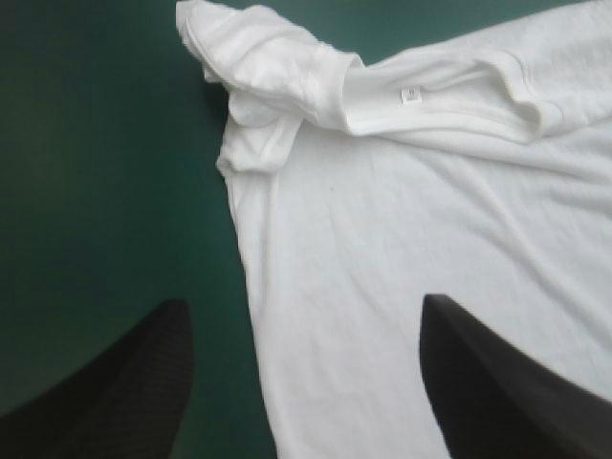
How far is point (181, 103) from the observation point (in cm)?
37.2

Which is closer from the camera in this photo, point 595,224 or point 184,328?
point 184,328

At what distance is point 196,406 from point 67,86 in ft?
0.859

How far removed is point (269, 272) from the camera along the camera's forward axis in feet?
1.080

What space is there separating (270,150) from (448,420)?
0.274 meters

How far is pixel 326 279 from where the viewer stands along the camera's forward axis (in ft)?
1.063

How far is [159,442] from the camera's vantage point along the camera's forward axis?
0.097 metres

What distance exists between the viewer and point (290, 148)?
1.168 feet

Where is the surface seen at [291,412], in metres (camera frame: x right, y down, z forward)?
(-0.008, 0.140, 0.323)

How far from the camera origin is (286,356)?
330 mm

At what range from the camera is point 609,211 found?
0.352 m

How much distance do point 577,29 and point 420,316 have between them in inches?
10.38

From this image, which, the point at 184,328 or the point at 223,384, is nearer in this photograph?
the point at 184,328

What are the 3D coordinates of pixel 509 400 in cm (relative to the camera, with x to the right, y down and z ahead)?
(3.2, 3.0, 7.3)

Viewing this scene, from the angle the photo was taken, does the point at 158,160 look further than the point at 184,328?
Yes

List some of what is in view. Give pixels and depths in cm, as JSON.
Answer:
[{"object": "white T-shirt", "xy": [411, 239], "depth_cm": 34.7}]

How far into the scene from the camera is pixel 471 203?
1.162 ft

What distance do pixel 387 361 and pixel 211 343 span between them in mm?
124
